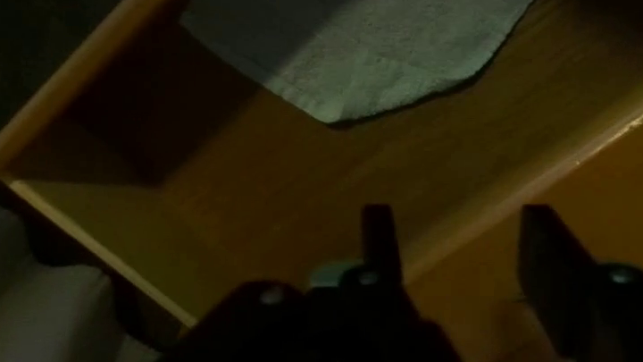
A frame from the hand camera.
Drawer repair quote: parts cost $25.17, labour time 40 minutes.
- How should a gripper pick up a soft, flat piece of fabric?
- Pinch a corner or fold of it and lift gently.
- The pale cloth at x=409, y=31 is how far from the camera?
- 0.555 meters.
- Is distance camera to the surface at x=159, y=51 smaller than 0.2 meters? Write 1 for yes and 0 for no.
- 0
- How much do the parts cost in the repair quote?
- The parts cost $25.17.
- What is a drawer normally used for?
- Storing things
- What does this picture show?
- A dim view past a dark gripper into an open wooden drawer with a pale cloth lying inside it.
